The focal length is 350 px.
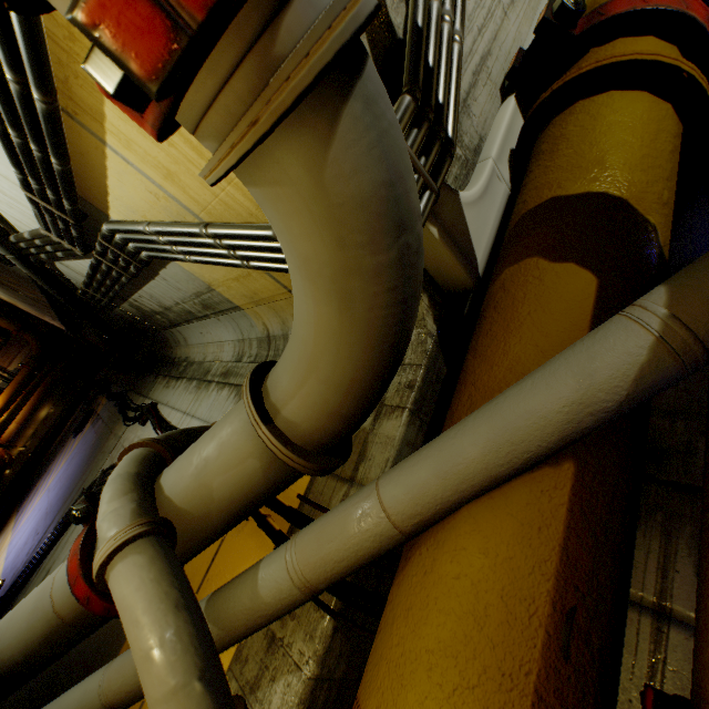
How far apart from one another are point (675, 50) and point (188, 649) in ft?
12.1

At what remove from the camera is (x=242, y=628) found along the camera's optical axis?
1530 mm

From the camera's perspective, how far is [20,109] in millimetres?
1851

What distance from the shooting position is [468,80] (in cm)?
224

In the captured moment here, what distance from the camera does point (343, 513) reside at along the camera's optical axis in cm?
137

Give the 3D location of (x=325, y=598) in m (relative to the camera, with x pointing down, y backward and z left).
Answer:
(1.18, -1.71, 0.14)

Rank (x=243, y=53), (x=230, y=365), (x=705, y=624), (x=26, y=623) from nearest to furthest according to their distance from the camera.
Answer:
(x=243, y=53) → (x=705, y=624) → (x=26, y=623) → (x=230, y=365)

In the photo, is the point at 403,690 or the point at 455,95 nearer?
the point at 403,690

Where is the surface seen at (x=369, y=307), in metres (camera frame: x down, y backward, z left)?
(-0.16, -1.18, -0.05)

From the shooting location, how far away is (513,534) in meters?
1.10

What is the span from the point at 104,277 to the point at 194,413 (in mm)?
2012

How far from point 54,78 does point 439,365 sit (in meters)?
2.51

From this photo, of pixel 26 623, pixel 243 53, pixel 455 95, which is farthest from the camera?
pixel 26 623

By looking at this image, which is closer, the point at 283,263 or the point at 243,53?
the point at 243,53

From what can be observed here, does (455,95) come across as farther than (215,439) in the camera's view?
Yes

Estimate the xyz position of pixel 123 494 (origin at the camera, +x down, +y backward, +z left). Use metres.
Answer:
(0.68, -1.72, 1.12)

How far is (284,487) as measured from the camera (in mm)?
1776

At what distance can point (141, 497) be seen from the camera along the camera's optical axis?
1.73 metres

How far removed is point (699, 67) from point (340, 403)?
2799 mm

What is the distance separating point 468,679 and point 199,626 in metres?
1.00

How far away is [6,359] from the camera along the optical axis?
45.3 ft

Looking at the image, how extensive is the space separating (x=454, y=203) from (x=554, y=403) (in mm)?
1336

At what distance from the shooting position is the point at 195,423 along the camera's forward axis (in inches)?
161
